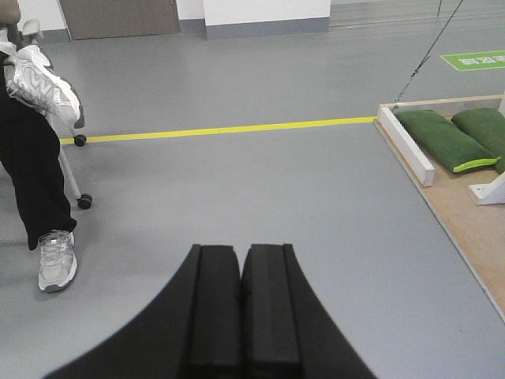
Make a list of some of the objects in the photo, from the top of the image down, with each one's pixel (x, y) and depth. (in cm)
1. office chair: [31, 31], 138.5 cm
2. green floor sign: [491, 59], 249.9 cm
3. white sneaker: [31, 80], 106.2 cm
4. green cushion: [486, 125], 167.1 cm
5. green cushion: [456, 151], 153.1 cm
6. white sneaker: [58, 263], 122.8 cm

